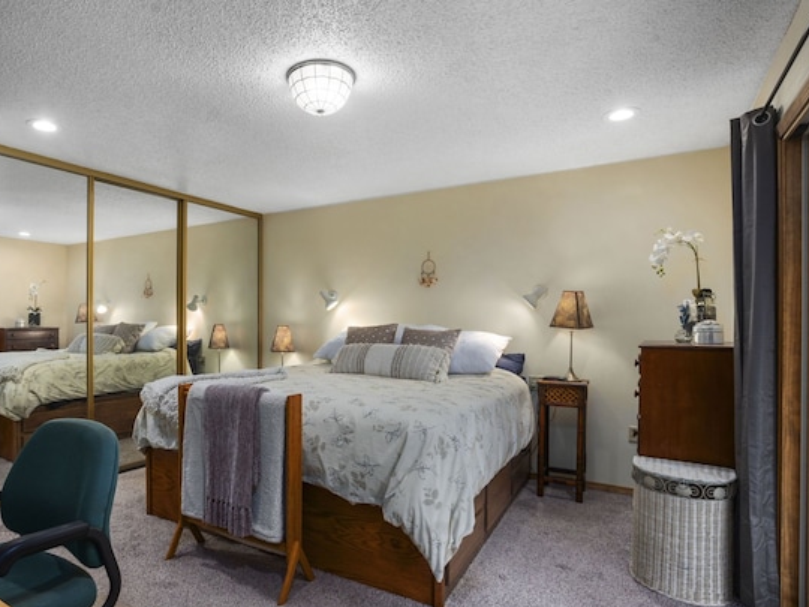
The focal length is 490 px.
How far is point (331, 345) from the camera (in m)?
4.340
